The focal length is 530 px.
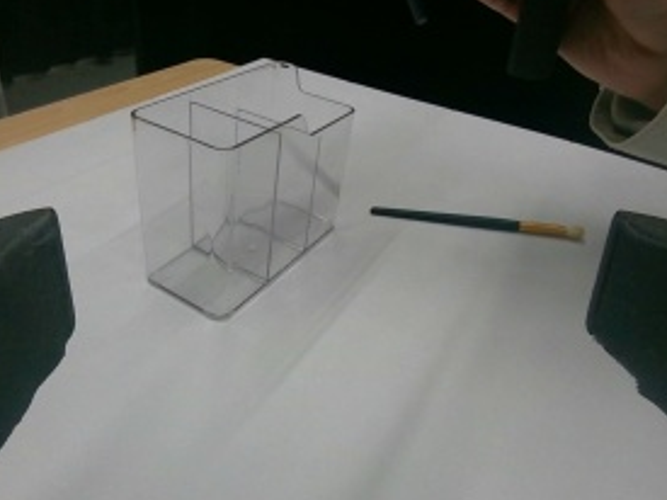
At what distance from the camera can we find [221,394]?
0.797ft

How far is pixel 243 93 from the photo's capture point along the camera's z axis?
0.316 meters

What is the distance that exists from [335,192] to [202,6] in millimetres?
1046

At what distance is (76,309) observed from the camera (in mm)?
274

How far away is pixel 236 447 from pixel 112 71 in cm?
254.7

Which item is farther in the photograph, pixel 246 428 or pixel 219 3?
pixel 219 3

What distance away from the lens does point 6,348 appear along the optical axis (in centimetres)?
6.4

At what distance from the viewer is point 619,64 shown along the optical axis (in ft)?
0.937

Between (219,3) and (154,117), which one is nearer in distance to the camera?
(154,117)

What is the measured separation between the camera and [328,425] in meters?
0.238

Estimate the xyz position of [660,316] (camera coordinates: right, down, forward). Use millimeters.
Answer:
(46, 9, 77)

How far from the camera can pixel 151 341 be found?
264 mm

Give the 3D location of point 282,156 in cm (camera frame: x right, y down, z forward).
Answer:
(-2.6, -4.7, 26.7)

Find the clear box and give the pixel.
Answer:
[241,190]

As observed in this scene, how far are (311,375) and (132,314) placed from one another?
103mm

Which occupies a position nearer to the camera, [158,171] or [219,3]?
[158,171]

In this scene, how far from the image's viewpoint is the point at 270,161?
0.258m

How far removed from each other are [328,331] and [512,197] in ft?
0.773
